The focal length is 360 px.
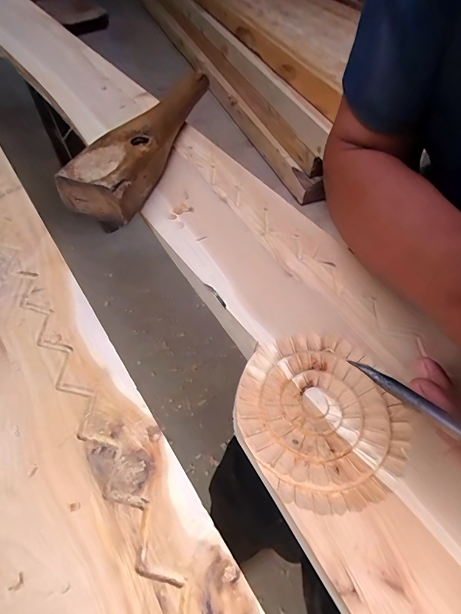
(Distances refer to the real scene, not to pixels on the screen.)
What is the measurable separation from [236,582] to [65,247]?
3.346 ft

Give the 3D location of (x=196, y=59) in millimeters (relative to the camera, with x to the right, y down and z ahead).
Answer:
(-225, -1622, 2384)

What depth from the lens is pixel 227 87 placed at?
1.650 meters

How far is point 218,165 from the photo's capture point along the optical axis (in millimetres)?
404

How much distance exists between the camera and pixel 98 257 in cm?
110.4

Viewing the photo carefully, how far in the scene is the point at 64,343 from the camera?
27.7cm

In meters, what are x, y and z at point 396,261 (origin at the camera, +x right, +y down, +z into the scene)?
(0.108, -0.030, 0.235)

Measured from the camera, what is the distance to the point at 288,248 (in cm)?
33.7

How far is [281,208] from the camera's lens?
1.200 feet

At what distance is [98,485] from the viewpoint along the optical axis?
22.2cm

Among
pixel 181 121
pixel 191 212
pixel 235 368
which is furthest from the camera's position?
pixel 235 368

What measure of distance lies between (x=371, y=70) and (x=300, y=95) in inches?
45.42

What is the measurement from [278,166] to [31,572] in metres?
1.379

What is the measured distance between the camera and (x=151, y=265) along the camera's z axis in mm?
1153

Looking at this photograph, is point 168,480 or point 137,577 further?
point 168,480

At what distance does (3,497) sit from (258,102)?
1.609 metres

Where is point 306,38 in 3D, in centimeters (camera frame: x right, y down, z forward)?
(29.1, -102.4, 138.6)

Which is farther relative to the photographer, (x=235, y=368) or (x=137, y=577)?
(x=235, y=368)

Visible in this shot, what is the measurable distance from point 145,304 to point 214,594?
2.898 ft

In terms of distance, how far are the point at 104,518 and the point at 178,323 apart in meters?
0.793

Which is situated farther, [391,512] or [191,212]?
[191,212]

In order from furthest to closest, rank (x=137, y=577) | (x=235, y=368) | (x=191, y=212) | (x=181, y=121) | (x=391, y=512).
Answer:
(x=235, y=368)
(x=181, y=121)
(x=191, y=212)
(x=391, y=512)
(x=137, y=577)

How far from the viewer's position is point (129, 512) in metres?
0.213
